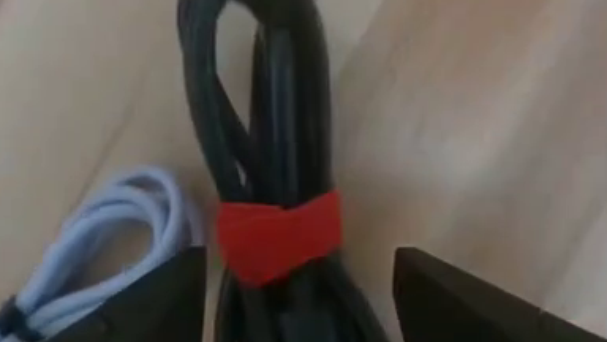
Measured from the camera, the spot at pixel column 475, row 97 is 145mm away.
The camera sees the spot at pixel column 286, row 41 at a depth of 115mm.
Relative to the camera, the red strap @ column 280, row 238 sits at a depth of 117mm.
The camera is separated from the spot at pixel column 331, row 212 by 123mm.
